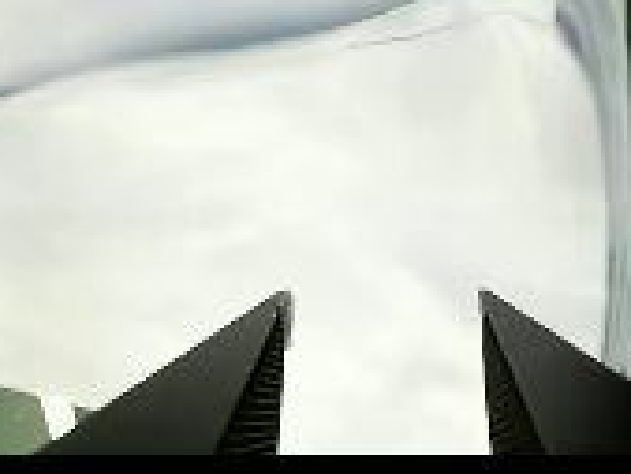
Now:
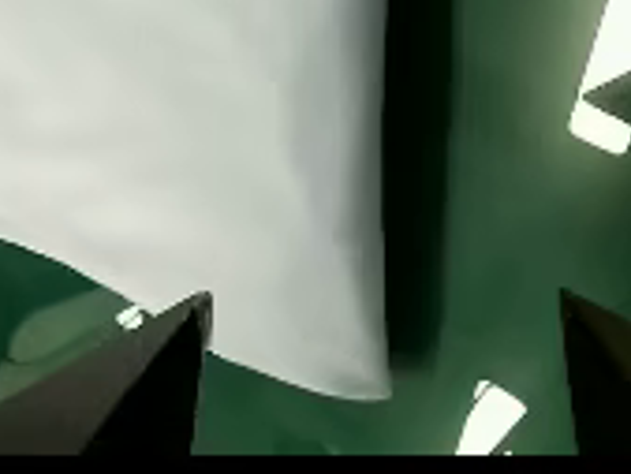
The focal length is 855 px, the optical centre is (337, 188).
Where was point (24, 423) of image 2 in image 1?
on the gripper
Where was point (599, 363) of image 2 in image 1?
on the gripper
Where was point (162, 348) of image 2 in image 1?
on the gripper
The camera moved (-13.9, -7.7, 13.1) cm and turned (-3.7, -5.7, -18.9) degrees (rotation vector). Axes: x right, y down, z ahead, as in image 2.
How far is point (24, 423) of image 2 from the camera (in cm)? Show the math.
Same point in image 1: it moves with the camera, so can't triangulate
Estimated depth: about 10.9 cm
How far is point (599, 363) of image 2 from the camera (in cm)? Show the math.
Same point in image 1: it moves with the camera, so can't triangulate
Estimated depth: about 14.8 cm
